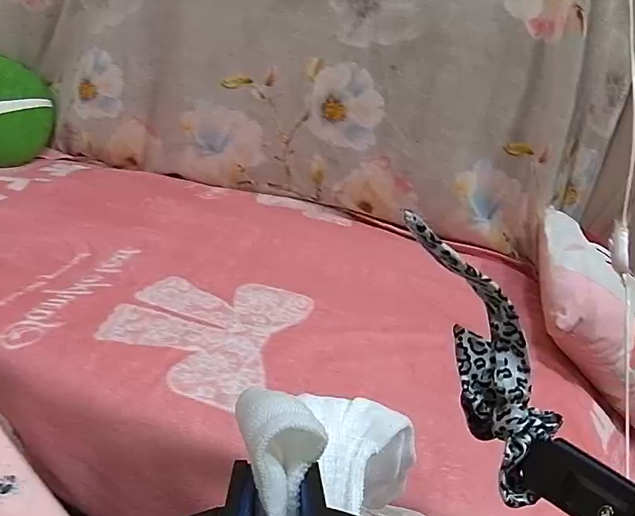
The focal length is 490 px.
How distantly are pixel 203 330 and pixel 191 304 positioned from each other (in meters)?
0.056

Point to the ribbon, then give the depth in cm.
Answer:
[497,359], 14.7 cm

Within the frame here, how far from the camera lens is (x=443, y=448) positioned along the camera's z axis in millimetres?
481

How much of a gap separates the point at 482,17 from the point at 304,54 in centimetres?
34.5

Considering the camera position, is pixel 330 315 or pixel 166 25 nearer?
pixel 330 315

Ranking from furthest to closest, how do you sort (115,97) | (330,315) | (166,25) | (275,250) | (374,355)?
(115,97), (166,25), (275,250), (330,315), (374,355)

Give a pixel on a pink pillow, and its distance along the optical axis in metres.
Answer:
(612,323), 0.625 metres

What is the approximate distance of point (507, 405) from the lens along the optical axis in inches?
5.63

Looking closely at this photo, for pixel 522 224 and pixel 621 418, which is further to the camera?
pixel 522 224

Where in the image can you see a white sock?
(334, 443)

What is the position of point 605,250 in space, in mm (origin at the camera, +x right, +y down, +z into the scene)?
(533, -38, 797)

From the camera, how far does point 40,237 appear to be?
0.691 meters

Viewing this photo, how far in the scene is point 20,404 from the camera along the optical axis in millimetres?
465

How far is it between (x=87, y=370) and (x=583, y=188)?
90.9 cm

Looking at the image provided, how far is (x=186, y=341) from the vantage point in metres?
0.539

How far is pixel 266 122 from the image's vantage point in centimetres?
98.1

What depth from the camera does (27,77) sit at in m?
1.008

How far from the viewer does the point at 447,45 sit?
840 mm

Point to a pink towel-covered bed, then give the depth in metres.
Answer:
(191, 308), 0.604 metres

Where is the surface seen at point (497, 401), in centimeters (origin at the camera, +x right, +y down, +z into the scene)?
(5.8, 4.4, 14.5)

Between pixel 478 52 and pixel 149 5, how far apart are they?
65.9cm
